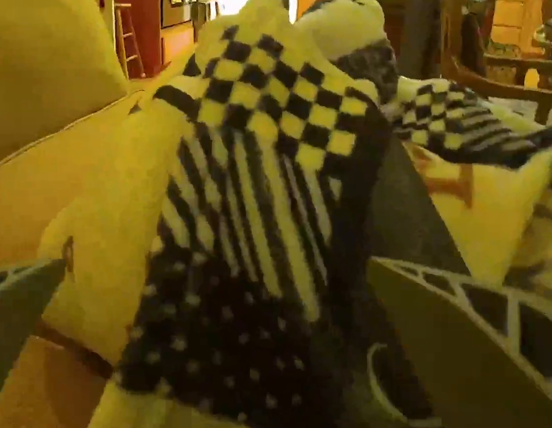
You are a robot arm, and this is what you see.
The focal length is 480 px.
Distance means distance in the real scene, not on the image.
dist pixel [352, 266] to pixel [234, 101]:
3 in
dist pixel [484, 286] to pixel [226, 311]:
3 in
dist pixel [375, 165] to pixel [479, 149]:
5 in
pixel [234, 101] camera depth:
7 in
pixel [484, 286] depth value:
4 in
